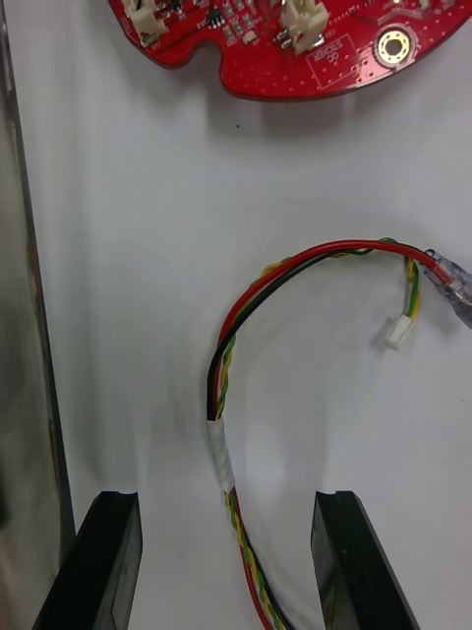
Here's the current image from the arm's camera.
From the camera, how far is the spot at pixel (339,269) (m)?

0.100

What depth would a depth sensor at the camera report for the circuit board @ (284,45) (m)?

0.075

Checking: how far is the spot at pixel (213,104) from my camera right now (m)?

0.090

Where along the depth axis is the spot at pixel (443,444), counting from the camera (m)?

0.112

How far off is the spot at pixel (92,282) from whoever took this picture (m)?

0.099

